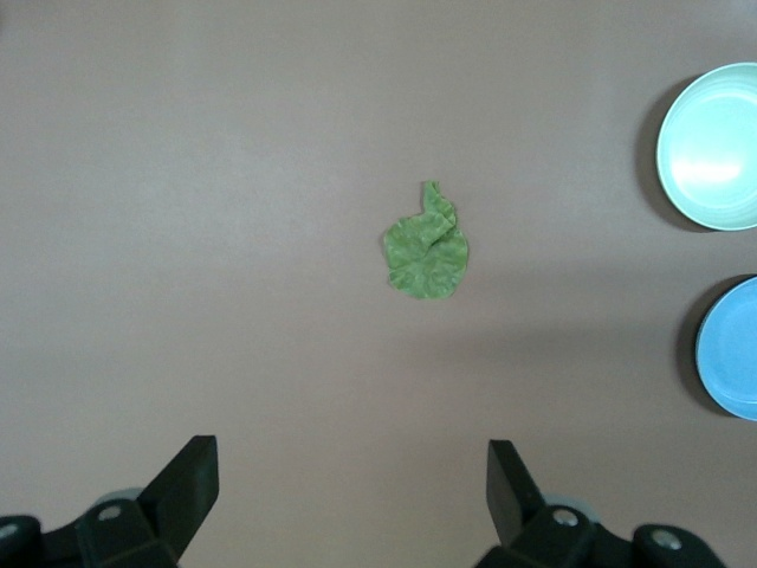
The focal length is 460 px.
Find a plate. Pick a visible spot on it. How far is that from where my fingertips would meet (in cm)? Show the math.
Where the fingertips would meet: pixel (353, 462), depth ≈ 16.4 cm
Plate: pixel (707, 130), depth ≈ 57.3 cm
Forward = object depth - fingertip depth = 57.3 - 16.4 = 40.9 cm
Right of the fingertips ≈ 42.1 cm
Down from the fingertips ≈ -26.2 cm
Straight-line distance = √(forward² + right² + down²) = √(40.9² + 42.1² + (-26.2)²) = 64.3 cm
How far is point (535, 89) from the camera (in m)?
0.58
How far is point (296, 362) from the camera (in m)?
0.62
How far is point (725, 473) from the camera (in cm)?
63.6
